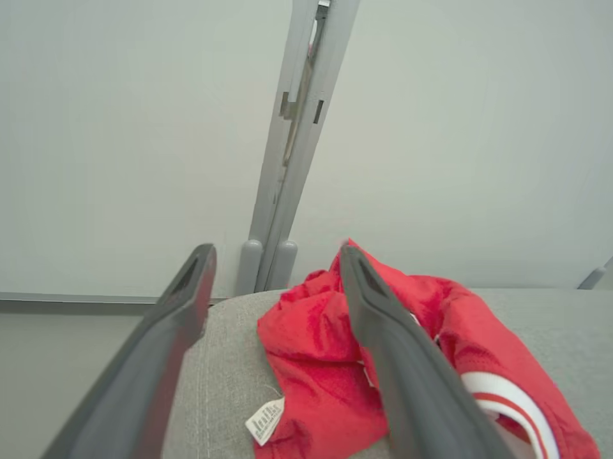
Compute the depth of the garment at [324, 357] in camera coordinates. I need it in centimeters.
22.8

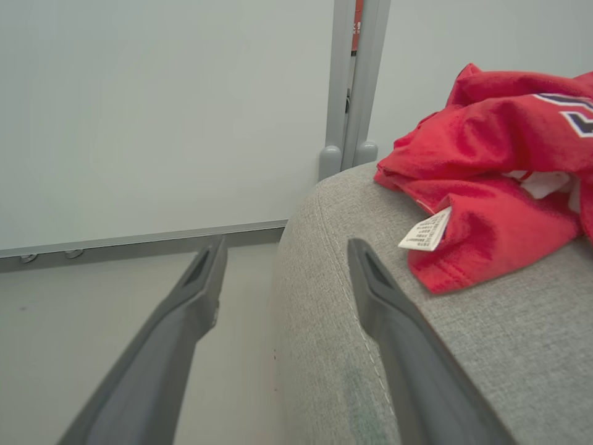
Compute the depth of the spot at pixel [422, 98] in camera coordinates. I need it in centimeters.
54.1

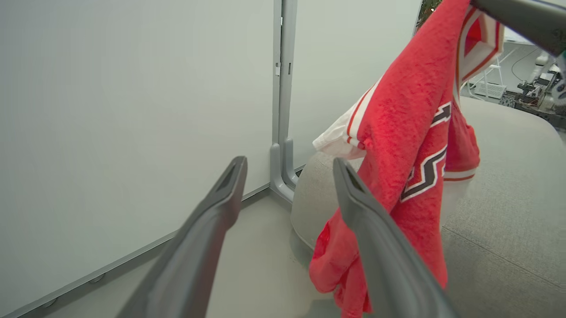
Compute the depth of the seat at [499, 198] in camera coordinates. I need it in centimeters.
36.0

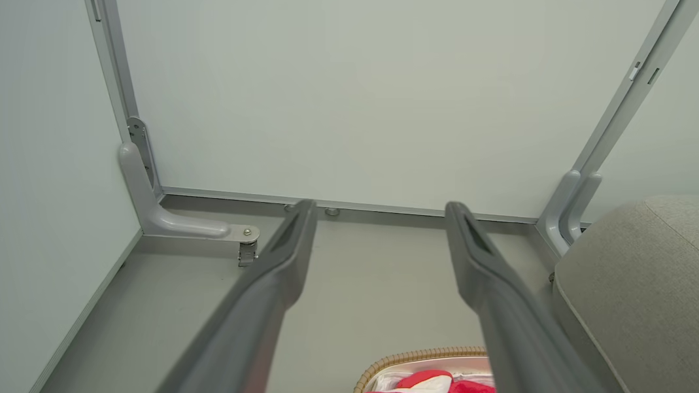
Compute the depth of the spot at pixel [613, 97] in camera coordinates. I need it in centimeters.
64.6

